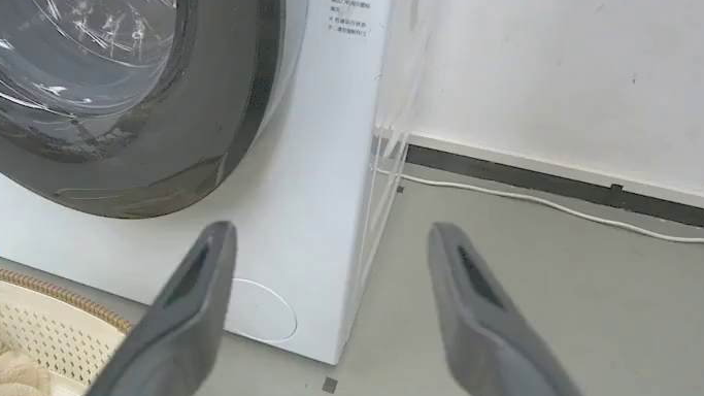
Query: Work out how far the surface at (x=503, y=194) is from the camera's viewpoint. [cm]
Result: 99.4cm
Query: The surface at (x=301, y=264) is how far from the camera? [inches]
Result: 21.2in
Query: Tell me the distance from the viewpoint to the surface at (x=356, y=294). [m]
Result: 0.611m
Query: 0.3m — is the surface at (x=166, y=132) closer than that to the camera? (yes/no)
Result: No
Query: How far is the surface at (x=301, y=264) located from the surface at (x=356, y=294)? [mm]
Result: 104mm
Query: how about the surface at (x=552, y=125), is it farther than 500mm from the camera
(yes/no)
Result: Yes
